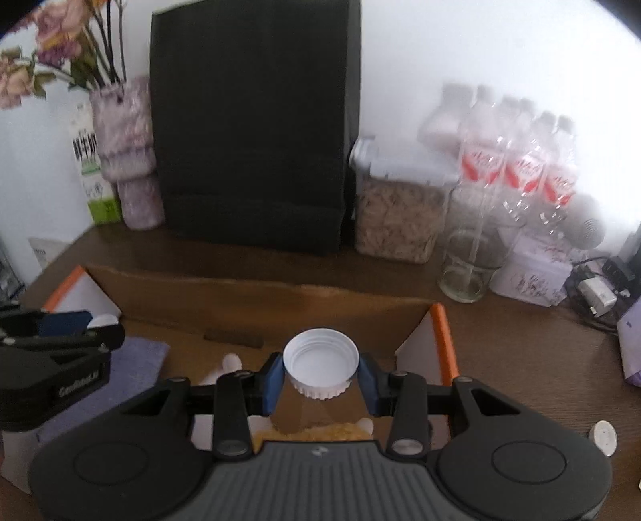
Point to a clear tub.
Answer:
(396, 216)

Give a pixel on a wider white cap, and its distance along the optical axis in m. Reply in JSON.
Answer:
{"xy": [320, 362], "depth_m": 0.129}

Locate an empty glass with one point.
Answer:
(468, 261)

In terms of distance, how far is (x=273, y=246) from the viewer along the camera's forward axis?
1.221 feet

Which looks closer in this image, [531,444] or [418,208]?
[531,444]

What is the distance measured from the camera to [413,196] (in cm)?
29.6

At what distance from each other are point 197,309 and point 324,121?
8.32 inches

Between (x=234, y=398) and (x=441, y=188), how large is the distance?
0.288 metres

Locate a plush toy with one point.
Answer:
(316, 432)

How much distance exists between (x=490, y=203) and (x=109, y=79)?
0.521m

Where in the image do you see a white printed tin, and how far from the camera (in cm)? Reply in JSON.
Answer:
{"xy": [528, 273], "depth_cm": 28.6}

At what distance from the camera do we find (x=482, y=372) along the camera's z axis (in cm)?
24.0

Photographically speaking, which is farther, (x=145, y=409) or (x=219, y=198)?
(x=219, y=198)

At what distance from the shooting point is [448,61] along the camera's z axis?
26.6 centimetres

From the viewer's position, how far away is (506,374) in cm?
23.6

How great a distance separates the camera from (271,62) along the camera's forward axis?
230 mm

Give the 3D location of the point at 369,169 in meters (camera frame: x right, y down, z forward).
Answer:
(0.049, -0.120, 0.279)

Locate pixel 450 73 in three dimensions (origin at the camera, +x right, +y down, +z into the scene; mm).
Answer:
(162, -273, 276)

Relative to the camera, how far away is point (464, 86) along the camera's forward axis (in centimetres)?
28.1

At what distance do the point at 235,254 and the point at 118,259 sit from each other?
0.184m

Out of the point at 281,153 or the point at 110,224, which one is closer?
the point at 281,153

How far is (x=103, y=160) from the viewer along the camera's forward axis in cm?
32.4
